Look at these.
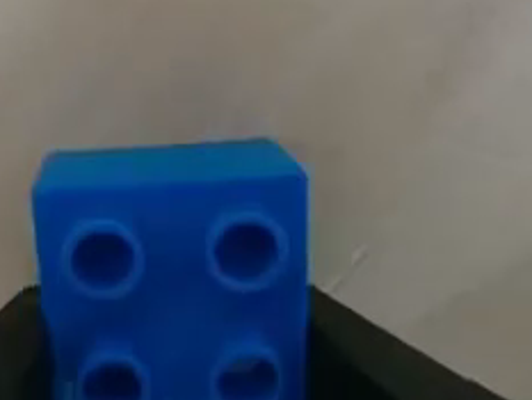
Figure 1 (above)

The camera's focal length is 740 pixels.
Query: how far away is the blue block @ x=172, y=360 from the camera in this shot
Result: 8.8 cm
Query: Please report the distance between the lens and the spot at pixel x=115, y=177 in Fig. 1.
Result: 8.6 cm
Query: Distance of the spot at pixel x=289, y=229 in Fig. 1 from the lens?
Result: 8.6 cm
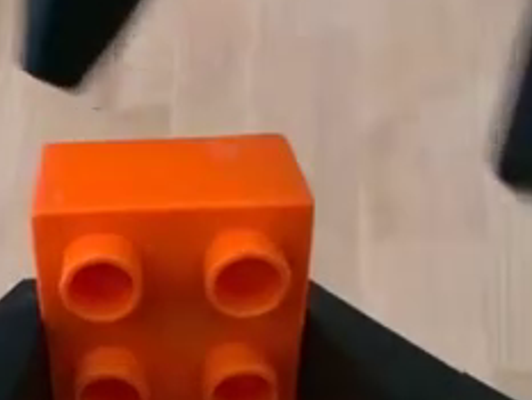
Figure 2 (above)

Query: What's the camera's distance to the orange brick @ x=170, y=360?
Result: 8.8 cm
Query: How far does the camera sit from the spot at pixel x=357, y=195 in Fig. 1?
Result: 11.4 cm
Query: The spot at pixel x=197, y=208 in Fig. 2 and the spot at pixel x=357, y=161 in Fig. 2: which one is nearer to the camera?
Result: the spot at pixel x=197, y=208 in Fig. 2
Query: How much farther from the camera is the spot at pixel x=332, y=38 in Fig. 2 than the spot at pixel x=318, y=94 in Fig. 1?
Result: 23.9 cm
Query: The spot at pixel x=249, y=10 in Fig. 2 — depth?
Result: 36.9 cm
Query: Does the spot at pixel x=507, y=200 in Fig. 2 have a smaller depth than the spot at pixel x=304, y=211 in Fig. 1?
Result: nope
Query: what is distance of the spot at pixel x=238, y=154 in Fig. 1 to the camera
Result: 9.6 cm
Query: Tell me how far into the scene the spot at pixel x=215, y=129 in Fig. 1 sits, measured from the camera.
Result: 10.7 cm
